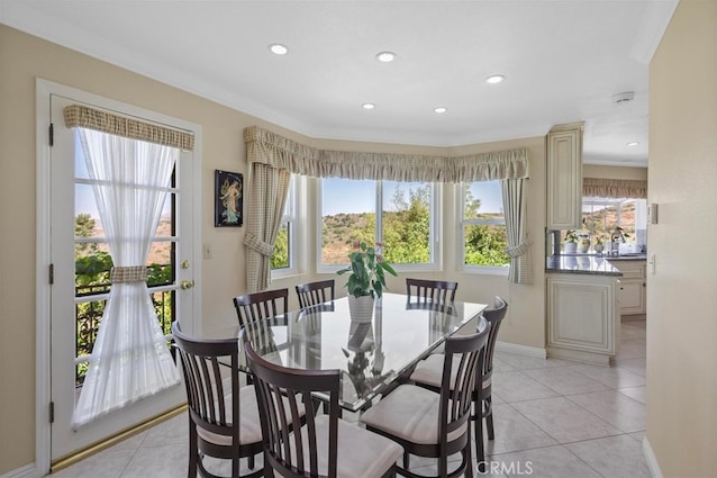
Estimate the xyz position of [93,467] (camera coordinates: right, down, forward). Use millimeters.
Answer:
(-1553, 1339, 2047)

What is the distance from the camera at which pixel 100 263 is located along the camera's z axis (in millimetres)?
2223

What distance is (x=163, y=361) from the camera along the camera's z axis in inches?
99.2

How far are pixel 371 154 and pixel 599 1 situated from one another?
256 cm

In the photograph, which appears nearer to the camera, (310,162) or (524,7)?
(524,7)

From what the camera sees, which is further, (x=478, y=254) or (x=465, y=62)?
(x=478, y=254)

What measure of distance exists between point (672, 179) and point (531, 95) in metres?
1.62

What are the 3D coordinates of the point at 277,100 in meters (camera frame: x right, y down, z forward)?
(-0.75, -1.26, 3.18)

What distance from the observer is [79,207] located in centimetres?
213

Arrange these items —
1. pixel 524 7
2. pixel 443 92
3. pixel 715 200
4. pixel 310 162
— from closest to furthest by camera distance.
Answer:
pixel 715 200 → pixel 524 7 → pixel 443 92 → pixel 310 162

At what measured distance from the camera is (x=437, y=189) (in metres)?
4.45

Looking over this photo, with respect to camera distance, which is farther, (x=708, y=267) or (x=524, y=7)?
(x=524, y=7)

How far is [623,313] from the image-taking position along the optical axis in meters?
5.41

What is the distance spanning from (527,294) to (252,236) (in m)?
3.05

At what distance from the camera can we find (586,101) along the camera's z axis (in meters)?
3.18

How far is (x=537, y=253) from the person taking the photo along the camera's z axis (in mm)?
3860

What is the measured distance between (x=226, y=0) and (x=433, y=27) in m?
1.13

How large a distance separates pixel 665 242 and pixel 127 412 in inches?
132

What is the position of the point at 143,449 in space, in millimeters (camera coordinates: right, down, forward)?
(-1368, 1336, 2217)

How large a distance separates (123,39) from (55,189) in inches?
39.6

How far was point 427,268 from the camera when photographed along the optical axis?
4.43 m

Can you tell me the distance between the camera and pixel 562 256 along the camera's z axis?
509 centimetres

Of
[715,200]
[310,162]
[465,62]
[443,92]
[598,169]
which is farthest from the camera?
[598,169]
